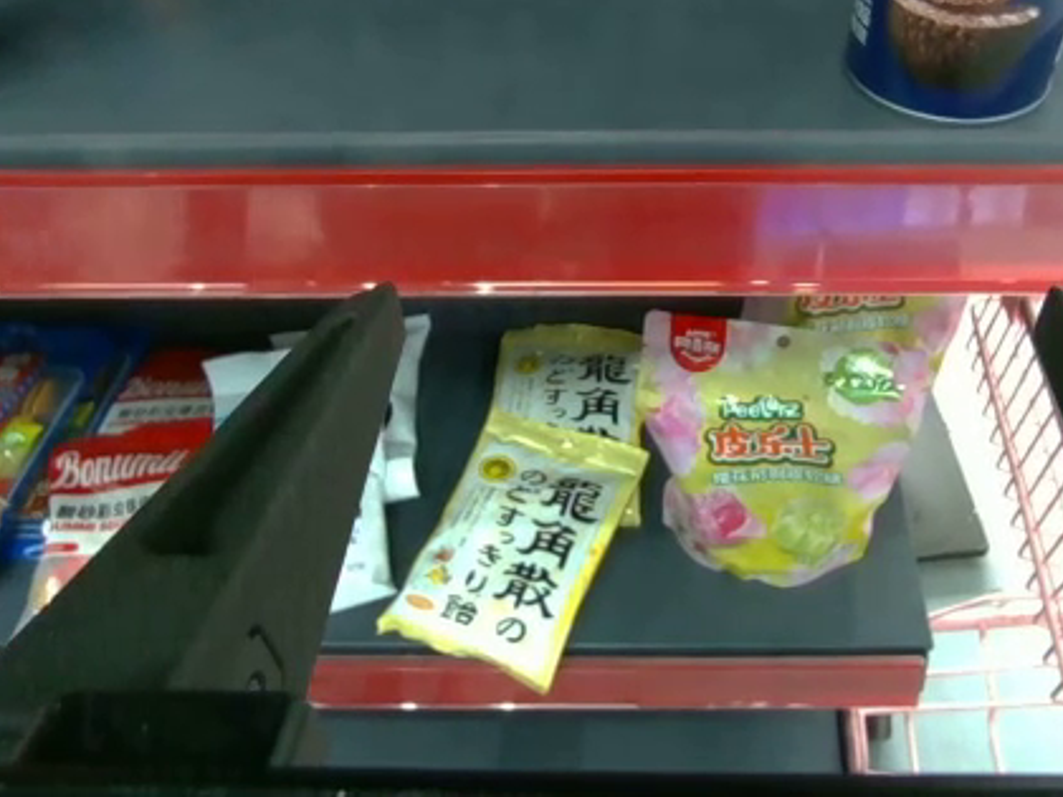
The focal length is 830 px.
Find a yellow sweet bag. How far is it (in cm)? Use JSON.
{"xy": [494, 585], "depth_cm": 57.8}
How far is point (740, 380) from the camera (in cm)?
51.1
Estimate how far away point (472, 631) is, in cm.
55.8
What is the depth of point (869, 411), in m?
0.504
